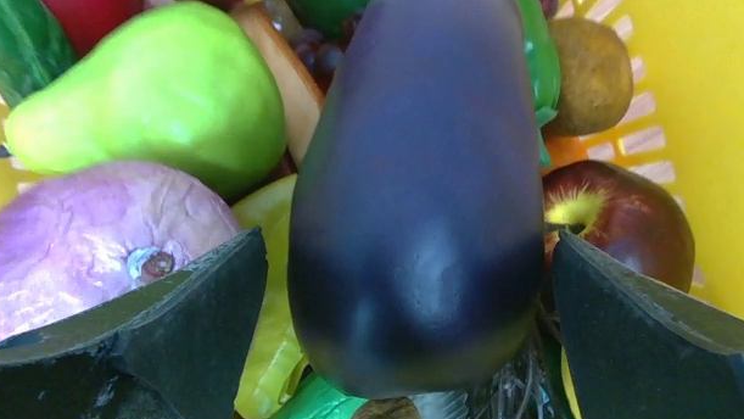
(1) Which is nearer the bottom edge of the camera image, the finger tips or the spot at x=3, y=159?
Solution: The finger tips.
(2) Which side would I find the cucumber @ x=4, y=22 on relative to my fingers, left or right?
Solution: left
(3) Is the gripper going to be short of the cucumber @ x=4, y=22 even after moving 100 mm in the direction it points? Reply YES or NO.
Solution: NO.
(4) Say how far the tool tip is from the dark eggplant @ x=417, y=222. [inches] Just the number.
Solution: 1.2
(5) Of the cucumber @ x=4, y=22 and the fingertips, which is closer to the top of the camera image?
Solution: The cucumber @ x=4, y=22.
